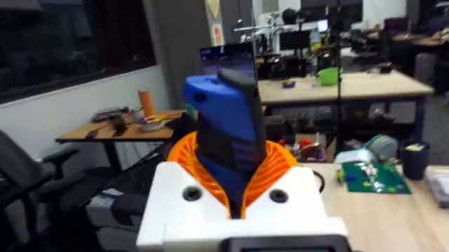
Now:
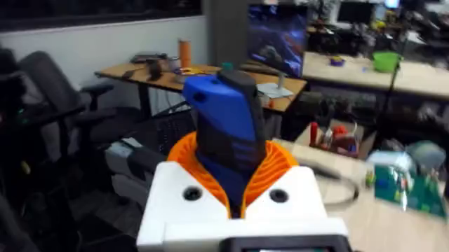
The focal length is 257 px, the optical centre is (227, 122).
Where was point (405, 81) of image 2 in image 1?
[349, 89]
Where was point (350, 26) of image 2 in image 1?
[292, 52]
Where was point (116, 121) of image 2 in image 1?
[86, 184]
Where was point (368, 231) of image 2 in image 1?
[350, 222]
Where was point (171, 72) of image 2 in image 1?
[136, 123]
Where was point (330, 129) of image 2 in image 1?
[296, 143]
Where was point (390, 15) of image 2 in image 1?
[323, 37]
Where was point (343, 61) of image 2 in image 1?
[293, 82]
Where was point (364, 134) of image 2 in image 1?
[327, 141]
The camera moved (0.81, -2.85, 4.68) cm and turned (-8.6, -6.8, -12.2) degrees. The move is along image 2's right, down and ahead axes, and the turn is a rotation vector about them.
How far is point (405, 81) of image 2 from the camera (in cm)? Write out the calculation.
In image 1: (349, 89)
Lens distortion: small
Corrected for the turn = (349, 89) rotated by (8.6, 6.8, 12.2) degrees = (401, 78)
Parallax in x = 401 - 405 = -4 px, too small to triangulate
Estimated depth ≈ 178.0 cm
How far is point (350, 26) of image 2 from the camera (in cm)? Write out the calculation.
In image 1: (292, 52)
Lens distortion: small
Corrected for the turn = (292, 52) rotated by (8.6, 6.8, 12.2) degrees = (349, 25)
Parallax in x = 349 - 350 = -1 px, too small to triangulate
Estimated depth ≈ 422.1 cm
